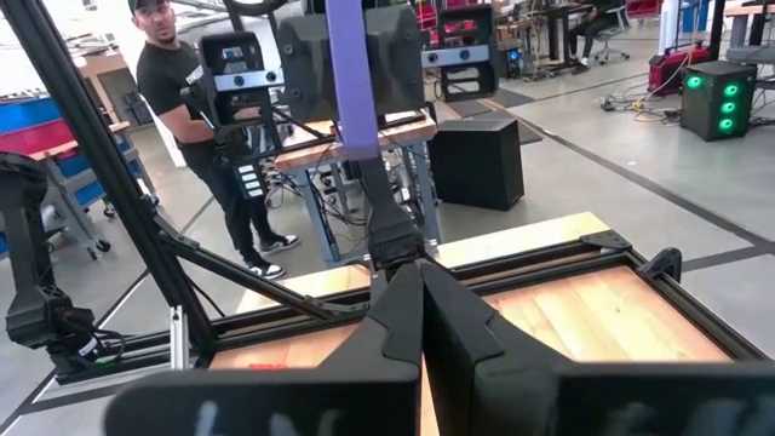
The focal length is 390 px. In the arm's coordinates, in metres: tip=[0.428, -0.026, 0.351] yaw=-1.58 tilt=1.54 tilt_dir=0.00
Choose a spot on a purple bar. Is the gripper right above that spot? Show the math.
Purple bar: at (354, 72)
Where the gripper would land: below the image
Error right in the image ≈ -0.013 m
Error up in the image ≈ 0.091 m
Image right, in the arm's axes = (cos(yaw), sin(yaw)) = (cos(-1.58), sin(-1.58)) = (-0.009, -1.000)
Image up, in the arm's axes = (-sin(yaw), cos(yaw)) = (1.000, -0.009)
Move = error right × image right + error up × image up = -0.013 × (-0.009, -1.000) + 0.091 × (1.000, -0.009) = (0.091, 0.012) m
Goal = tip + move = (0.428, -0.026) + (0.091, 0.012) = (0.519, -0.014) m
Distance to move = √(0.091² + 0.012²) = 0.092 m
Lined up (within 0.02 m)? 0.092 ≥ 0.02, so no
